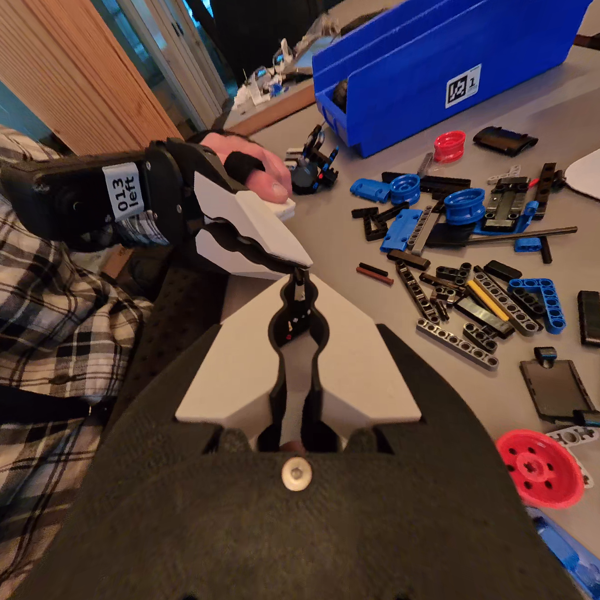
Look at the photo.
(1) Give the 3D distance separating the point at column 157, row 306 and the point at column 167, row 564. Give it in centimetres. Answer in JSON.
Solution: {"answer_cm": 31.6}
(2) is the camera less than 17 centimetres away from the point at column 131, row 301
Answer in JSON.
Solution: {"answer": false}
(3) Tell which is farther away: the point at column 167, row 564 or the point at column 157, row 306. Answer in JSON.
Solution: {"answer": "point at column 157, row 306"}
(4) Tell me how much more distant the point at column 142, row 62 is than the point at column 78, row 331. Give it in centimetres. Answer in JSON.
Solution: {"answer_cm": 340.9}
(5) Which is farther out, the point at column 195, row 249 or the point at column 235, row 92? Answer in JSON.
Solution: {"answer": "point at column 235, row 92"}
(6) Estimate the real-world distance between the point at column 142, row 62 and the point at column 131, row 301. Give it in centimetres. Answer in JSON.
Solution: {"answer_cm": 523.7}
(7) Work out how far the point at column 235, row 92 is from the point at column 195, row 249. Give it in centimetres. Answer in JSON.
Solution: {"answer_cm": 636.4}
